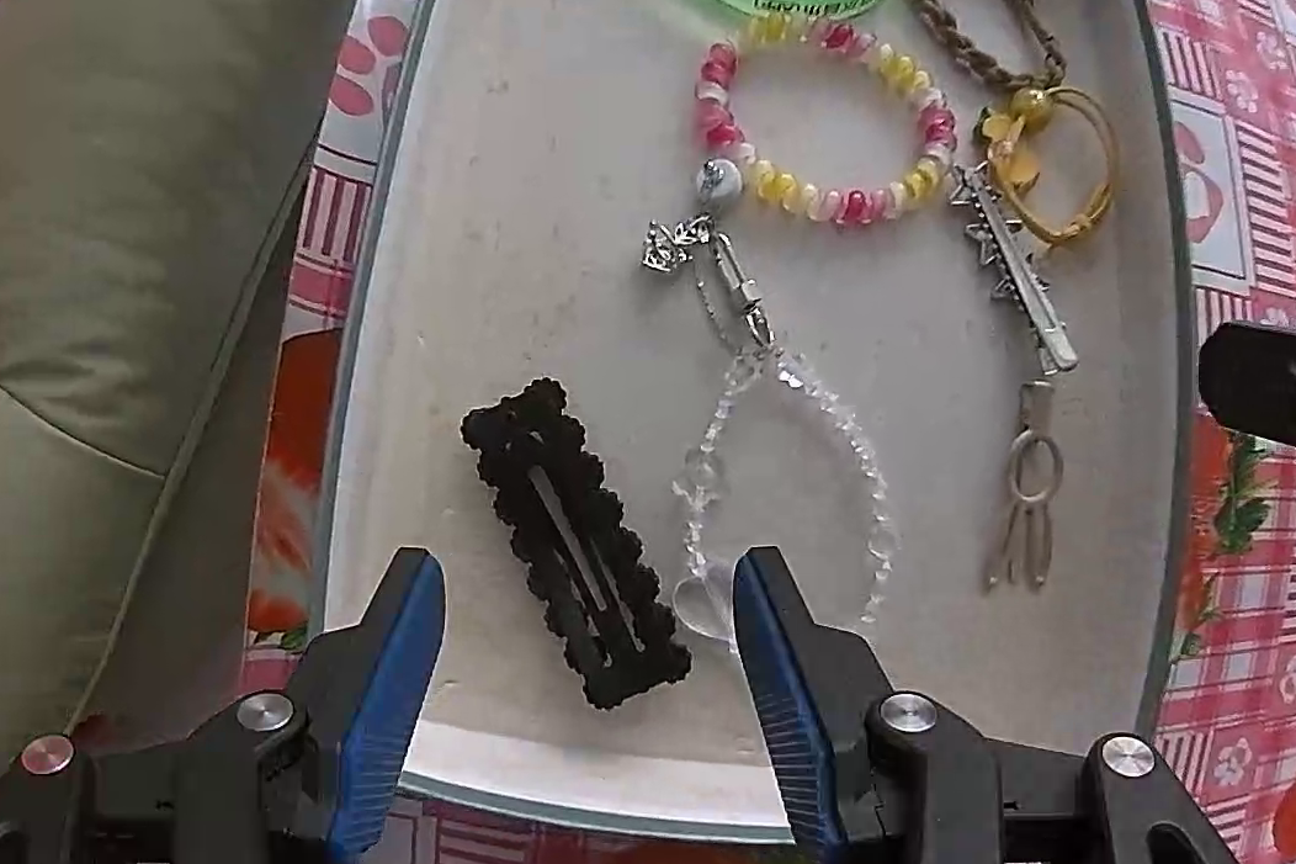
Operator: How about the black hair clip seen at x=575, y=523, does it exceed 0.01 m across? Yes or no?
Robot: yes
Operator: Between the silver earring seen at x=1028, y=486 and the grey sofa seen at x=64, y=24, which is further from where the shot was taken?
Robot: the grey sofa
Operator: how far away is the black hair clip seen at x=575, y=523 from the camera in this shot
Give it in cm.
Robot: 18 cm
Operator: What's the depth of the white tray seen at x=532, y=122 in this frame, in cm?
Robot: 20 cm
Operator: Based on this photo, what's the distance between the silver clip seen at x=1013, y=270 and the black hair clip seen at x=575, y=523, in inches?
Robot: 5 in
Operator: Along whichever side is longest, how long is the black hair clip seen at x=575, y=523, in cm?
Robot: 8 cm
